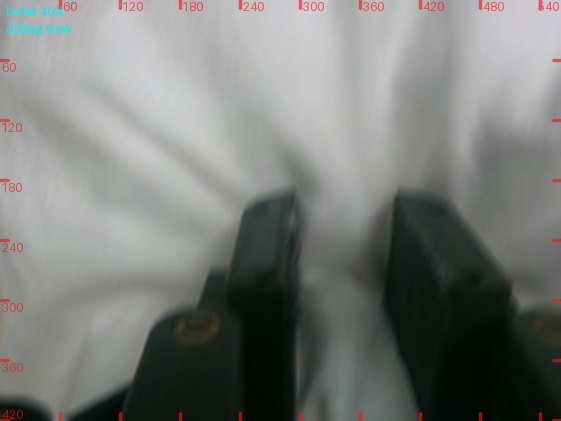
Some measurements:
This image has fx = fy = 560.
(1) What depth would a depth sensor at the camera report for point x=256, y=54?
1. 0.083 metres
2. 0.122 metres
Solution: 2. 0.122 metres
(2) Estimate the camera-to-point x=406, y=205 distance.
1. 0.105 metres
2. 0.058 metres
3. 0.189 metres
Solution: 1. 0.105 metres
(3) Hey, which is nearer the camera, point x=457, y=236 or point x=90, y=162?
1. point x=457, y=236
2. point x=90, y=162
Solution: 1. point x=457, y=236
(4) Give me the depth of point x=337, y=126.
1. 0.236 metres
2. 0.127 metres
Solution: 2. 0.127 metres
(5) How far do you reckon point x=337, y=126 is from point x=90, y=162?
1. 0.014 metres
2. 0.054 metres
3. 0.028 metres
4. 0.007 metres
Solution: 2. 0.054 metres
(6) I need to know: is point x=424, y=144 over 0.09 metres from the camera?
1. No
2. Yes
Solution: 2. Yes
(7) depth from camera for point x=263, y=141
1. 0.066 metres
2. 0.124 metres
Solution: 2. 0.124 metres
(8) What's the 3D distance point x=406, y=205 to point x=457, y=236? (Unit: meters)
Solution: 0.017 metres
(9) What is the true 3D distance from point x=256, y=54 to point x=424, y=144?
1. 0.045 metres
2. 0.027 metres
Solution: 1. 0.045 metres
